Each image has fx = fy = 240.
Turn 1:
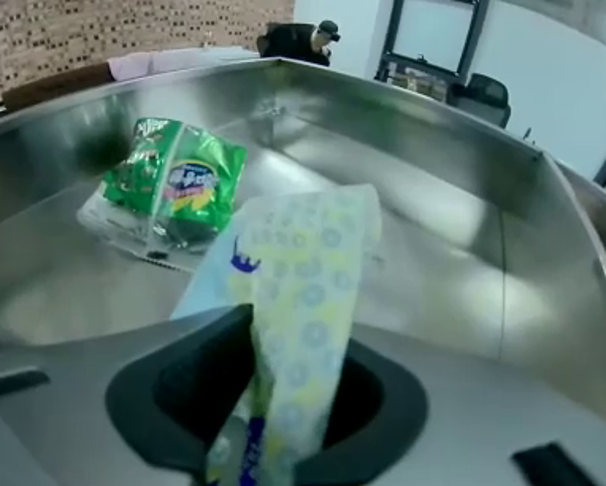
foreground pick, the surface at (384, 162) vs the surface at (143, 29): The surface at (384, 162)
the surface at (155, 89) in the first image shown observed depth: 0.162 metres
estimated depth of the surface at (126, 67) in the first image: 0.308 metres
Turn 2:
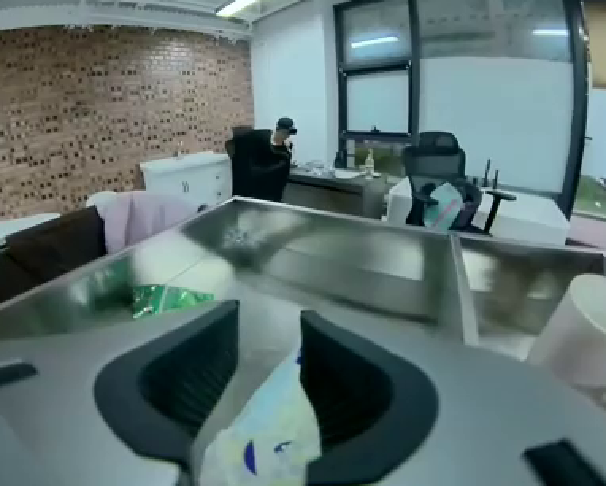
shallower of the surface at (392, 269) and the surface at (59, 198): The surface at (392, 269)
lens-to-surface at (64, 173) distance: 1.808 metres
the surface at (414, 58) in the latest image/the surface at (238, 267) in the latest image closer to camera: The surface at (238, 267) in the latest image
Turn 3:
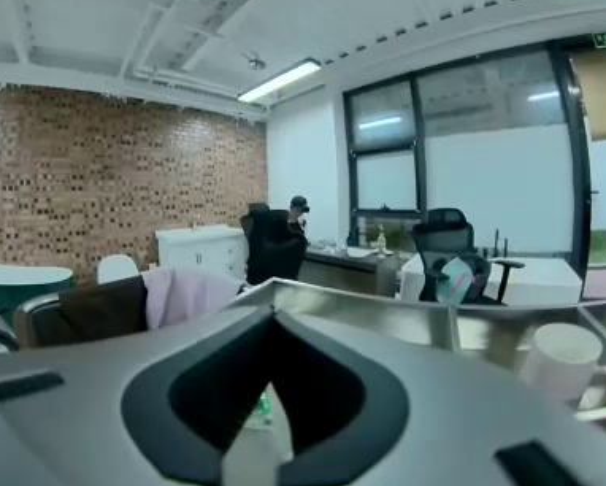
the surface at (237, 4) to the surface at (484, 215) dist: 3.074 metres
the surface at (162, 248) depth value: 2.703 metres
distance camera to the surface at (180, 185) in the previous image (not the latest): 2.572 metres
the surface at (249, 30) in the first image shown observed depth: 2.263 metres
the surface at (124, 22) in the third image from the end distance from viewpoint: 1.368 metres
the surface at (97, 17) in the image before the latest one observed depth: 1.221 metres
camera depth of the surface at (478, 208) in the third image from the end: 0.239 metres
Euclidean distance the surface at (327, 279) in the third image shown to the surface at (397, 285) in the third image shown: 0.708 metres
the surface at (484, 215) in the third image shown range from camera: 2.278 metres
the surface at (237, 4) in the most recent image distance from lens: 1.237 metres
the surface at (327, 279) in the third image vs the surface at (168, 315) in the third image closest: The surface at (168, 315) in the third image
